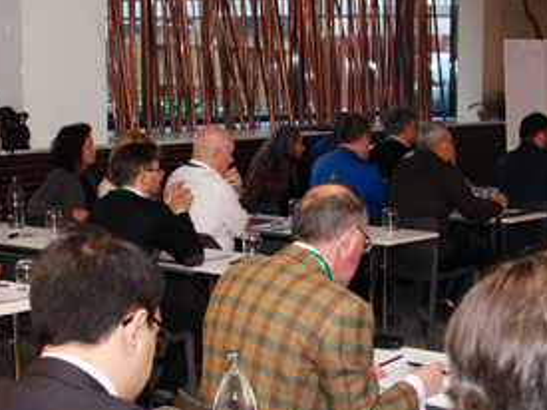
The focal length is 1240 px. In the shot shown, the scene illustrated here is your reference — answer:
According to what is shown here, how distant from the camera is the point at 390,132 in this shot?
29.4ft

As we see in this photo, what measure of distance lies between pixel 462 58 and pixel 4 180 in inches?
220

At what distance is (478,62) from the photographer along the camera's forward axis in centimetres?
1209

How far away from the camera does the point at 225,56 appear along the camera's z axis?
32.9 ft

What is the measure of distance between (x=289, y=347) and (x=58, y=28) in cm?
581

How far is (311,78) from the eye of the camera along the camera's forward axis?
35.3ft

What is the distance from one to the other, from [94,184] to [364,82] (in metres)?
4.18

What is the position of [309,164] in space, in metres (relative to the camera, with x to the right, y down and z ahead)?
(0.27, -0.30, 9.19)

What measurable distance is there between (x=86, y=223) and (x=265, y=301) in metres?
2.81

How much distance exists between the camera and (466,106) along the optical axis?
12.3 m

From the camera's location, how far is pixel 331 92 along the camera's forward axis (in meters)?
11.0

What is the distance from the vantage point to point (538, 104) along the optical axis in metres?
11.6

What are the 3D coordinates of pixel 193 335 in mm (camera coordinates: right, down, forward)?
(-373, 617, 5861)

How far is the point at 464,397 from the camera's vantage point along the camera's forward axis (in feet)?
4.59

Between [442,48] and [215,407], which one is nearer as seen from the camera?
[215,407]

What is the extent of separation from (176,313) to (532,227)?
12.8ft

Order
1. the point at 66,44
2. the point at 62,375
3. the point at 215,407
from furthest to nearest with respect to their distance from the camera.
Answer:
1. the point at 66,44
2. the point at 215,407
3. the point at 62,375

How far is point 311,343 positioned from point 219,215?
356 centimetres

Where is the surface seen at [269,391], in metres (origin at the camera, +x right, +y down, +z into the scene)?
(-0.01, 0.48, 3.16)

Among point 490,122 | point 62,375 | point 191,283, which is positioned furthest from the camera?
point 490,122

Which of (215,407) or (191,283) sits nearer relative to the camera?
(215,407)

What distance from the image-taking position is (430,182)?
7.62 metres

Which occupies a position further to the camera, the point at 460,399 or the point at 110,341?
the point at 110,341
